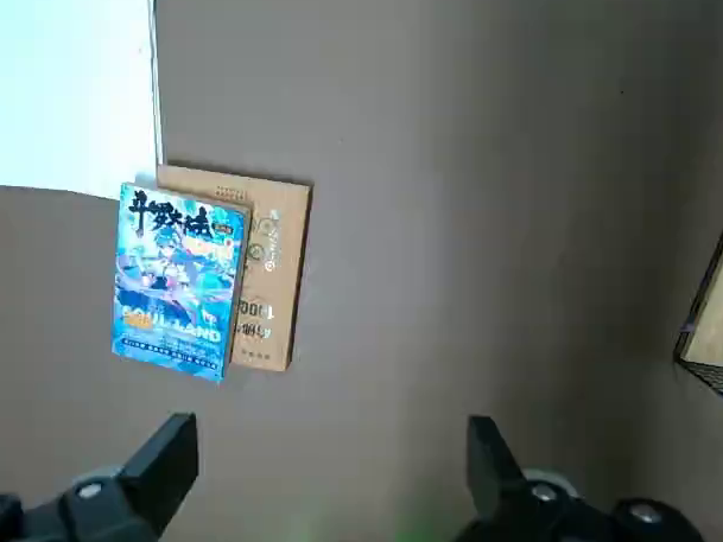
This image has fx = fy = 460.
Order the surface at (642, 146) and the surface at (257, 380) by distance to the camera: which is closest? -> The surface at (642, 146).
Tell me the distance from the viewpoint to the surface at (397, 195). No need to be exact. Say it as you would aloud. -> Fifty-two centimetres.
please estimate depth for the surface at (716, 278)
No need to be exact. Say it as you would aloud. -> Fifty-two centimetres.
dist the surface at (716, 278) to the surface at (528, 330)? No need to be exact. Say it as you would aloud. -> Twenty-two centimetres.
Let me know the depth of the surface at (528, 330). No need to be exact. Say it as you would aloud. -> Fifty-six centimetres.
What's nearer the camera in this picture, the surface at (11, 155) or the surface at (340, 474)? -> The surface at (11, 155).
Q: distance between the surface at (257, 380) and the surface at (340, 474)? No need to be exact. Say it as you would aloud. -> Eighteen centimetres.
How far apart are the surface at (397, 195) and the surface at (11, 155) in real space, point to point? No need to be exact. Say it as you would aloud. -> Forty-five centimetres.
